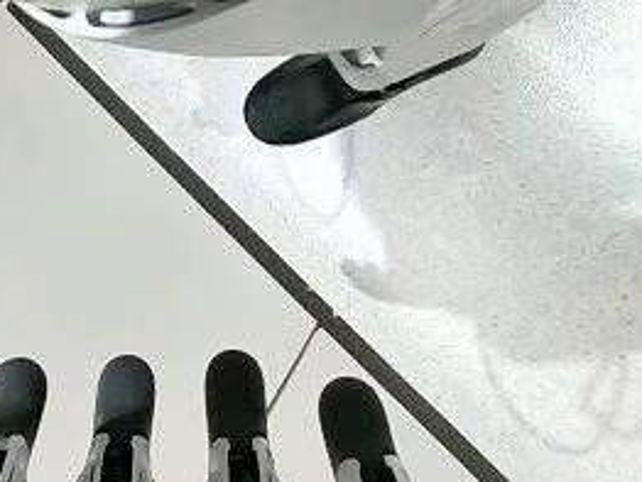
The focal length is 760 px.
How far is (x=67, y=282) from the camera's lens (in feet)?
1.438

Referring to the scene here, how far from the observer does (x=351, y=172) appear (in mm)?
669

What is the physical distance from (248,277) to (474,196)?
20.3 centimetres

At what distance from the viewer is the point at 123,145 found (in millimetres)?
579

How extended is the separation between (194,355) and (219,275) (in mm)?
89

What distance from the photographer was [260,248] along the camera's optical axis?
68.8cm

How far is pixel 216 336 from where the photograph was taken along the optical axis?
1.662 feet

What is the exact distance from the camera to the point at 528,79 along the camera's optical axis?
2.099ft

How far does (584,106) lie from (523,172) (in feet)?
0.206

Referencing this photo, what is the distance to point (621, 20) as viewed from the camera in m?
0.623

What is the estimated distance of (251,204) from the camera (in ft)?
2.252

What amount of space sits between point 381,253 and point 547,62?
19.2 cm

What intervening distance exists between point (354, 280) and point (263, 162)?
129 mm

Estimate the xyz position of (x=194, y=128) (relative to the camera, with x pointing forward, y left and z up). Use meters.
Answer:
(0.680, 0.113, 0.102)

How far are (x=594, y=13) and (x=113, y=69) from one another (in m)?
0.384

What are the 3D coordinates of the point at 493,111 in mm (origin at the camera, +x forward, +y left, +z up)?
(647, -128, 102)

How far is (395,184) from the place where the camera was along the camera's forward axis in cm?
66.7

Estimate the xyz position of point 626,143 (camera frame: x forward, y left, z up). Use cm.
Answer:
(64.1, -21.6, 7.3)
